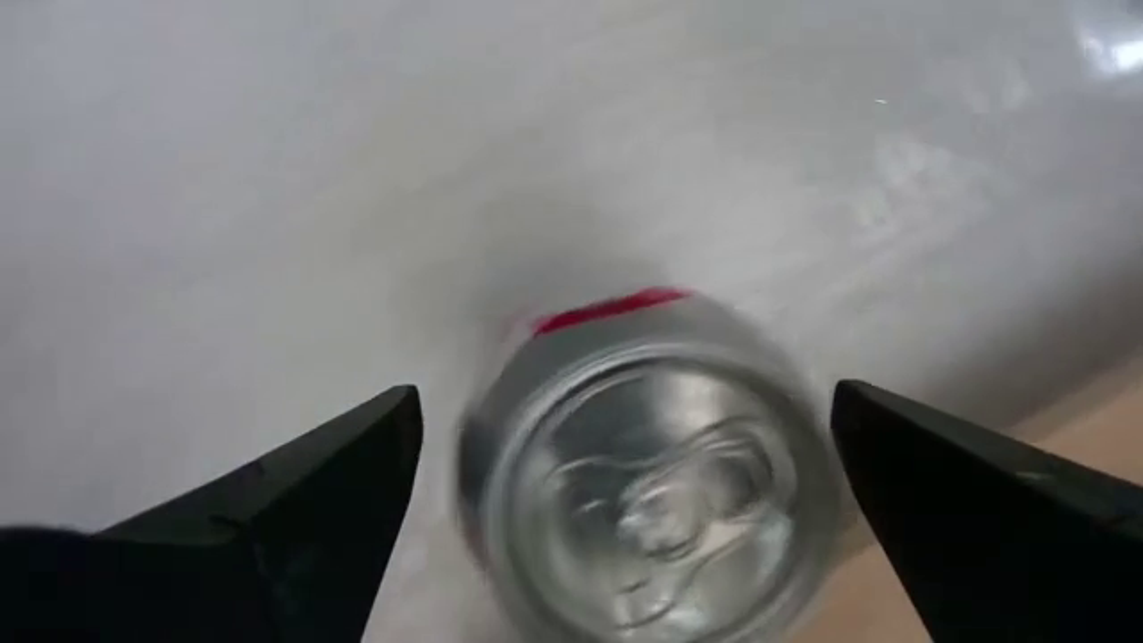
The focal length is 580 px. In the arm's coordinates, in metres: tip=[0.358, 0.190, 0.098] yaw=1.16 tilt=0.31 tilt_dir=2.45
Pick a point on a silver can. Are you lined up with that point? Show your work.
Silver can: pixel (649, 474)
Going straight down, the gripper lands at: (622, 421)
Offset right in the image ~ 0.000 m
Offset up in the image ~ -0.002 m
Image right, in the arm's axes = (cos(yaw), sin(yaw)) = (cos(1.16), sin(1.16)) = (0.399, 0.917)
Image up, in the arm's axes = (-sin(yaw), cos(yaw)) = (-0.917, 0.399)
Move = offset right * image right + offset up * image up = 0.000 * (0.399, 0.917) + (-0.002) * (-0.917, 0.399) = (0.002, -0.001) m
Target = tip + move = (0.358, 0.190) + (0.002, -0.001) = (0.360, 0.189) m
Distance to move = sqrt(0.002**2 + (-0.001)**2) = 0.002 m
Lined up (within 0.02 m)? 0.002 < 0.02, so yes
